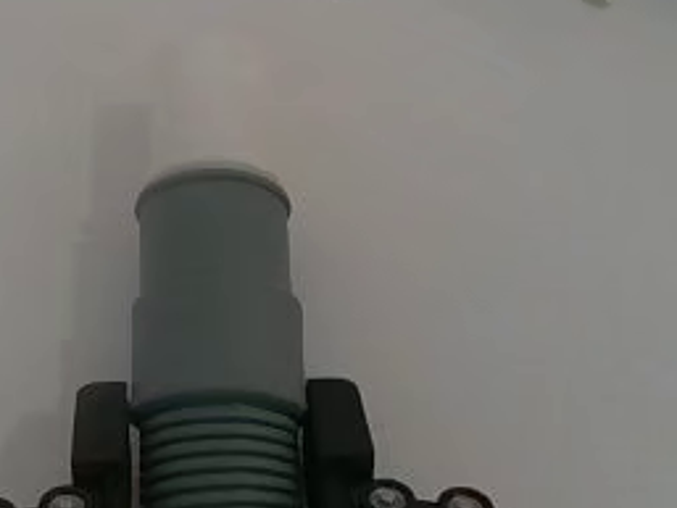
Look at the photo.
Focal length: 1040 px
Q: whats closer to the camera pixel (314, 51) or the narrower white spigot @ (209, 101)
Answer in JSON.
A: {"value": "narrower white spigot @ (209, 101)"}
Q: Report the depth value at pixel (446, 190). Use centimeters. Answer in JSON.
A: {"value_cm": 19.4}
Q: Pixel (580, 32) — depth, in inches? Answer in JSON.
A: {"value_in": 8.4}
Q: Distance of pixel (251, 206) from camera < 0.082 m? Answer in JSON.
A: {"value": false}
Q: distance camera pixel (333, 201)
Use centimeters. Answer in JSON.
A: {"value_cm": 19.0}
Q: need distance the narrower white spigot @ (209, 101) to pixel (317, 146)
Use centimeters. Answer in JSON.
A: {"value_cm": 2.6}
